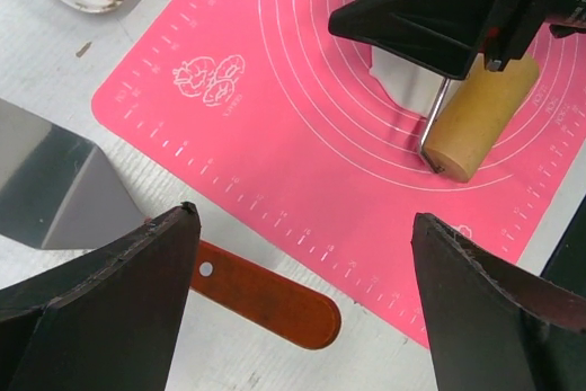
Query: Working leftmost-first in the camera view, which should be grasped before the other, the orange handle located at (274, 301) or the wooden rolling pin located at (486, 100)?
Result: The orange handle
Query: Someone meant to say 'the left one' of the orange handle and the wooden rolling pin, as the camera sees them, but said 'the right one' by mistake. Which did they intend, the orange handle or the wooden rolling pin?
Result: The orange handle
Query: Zoomed in at the bottom of this image and scrolling up, which of the wooden rolling pin or the orange handle comes into view first?
Result: The orange handle
